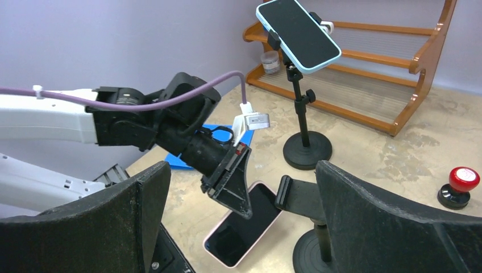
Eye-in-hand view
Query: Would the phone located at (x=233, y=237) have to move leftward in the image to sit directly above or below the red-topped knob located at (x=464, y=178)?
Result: No
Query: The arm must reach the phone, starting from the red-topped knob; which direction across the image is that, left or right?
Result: Left
